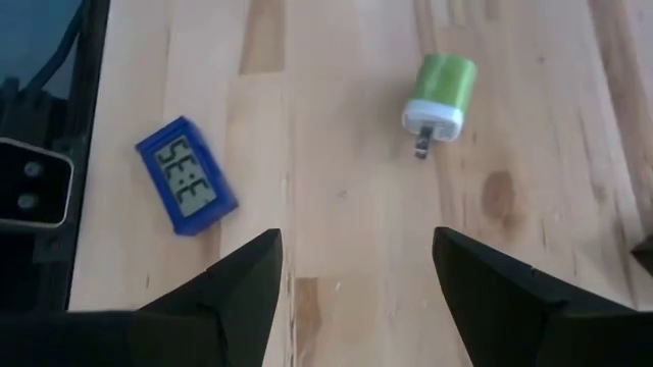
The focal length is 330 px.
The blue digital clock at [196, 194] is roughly 0.04 metres across.
